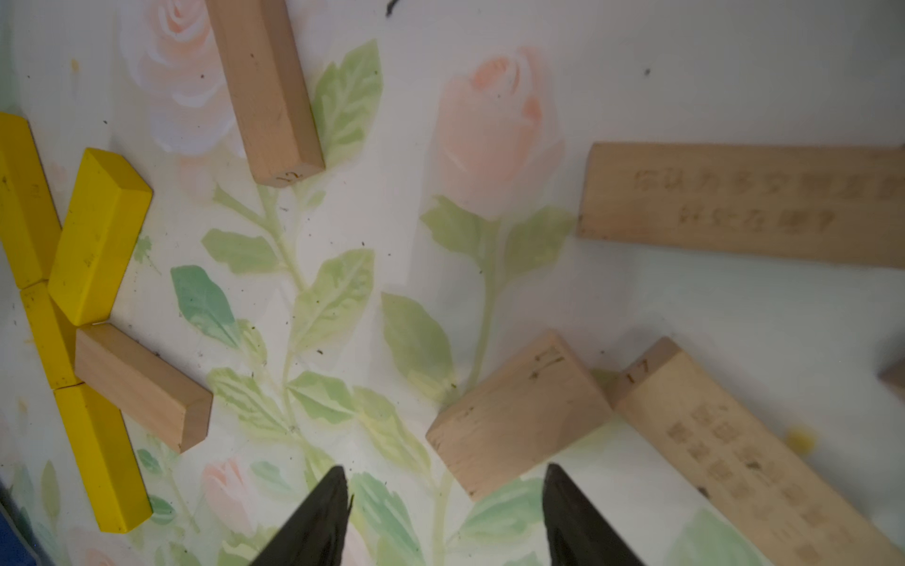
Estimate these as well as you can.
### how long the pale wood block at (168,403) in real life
9.5 cm.

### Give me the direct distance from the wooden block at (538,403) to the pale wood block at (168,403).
18.9 cm.

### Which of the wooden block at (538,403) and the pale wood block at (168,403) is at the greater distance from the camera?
The pale wood block.

